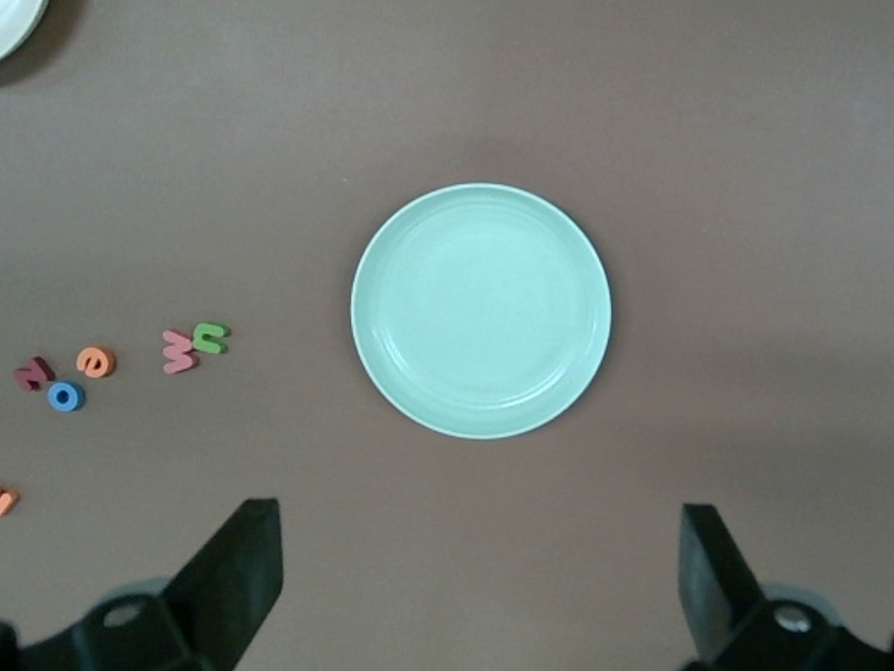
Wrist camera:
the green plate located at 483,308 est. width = 20 centimetres
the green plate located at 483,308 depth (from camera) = 54 centimetres
